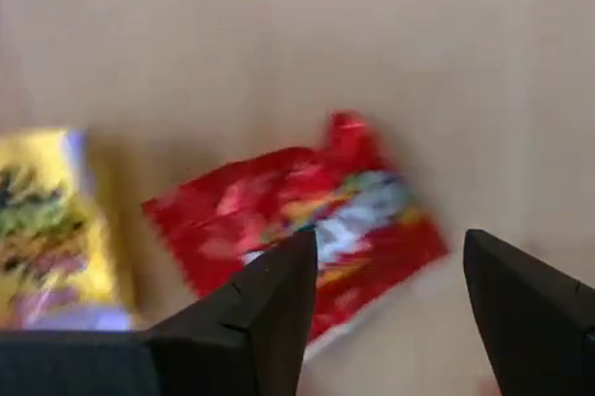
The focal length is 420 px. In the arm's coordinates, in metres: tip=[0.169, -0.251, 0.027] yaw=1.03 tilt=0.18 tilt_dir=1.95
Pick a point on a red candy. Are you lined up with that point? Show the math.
Red candy: at (345, 214)
Where the gripper would land: (378, 217)
Error right in the picture: about -0.010 m
Error up in the picture: about 0.002 m
Picture right, in the arm's axes = (cos(yaw), sin(yaw)) = (cos(1.03), sin(1.03)) = (0.515, 0.857)
Picture up, in the arm's axes = (-sin(yaw), cos(yaw)) = (-0.857, 0.515)
Move = error right * picture right + error up * picture up = -0.010 * (0.515, 0.857) + 0.002 * (-0.857, 0.515) = (-0.007, -0.008) m
Target = tip + move = (0.169, -0.251) + (-0.007, -0.008) = (0.162, -0.259) m
Distance to move = sqrt((-0.007)^2 + (-0.008)^2) = 0.011 m
Lined up (within 0.02 m)? 0.011 < 0.02, so yes
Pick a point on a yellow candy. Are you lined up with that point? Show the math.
Yellow candy: at (25, 229)
Where the gripper would land: (378, 217)
Error right in the picture: about -0.106 m
Error up in the picture: about 0.002 m
Picture right, in the arm's axes = (cos(yaw), sin(yaw)) = (cos(1.03), sin(1.03)) = (0.515, 0.857)
Picture up, in the arm's axes = (-sin(yaw), cos(yaw)) = (-0.857, 0.515)
Move = error right * picture right + error up * picture up = -0.106 * (0.515, 0.857) + 0.002 * (-0.857, 0.515) = (-0.056, -0.090) m
Target = tip + move = (0.169, -0.251) + (-0.056, -0.090) = (0.113, -0.341) m
Distance to move = sqrt((-0.056)^2 + (-0.090)^2) = 0.106 m
Lined up (within 0.02 m)? 0.106 >= 0.02, so no
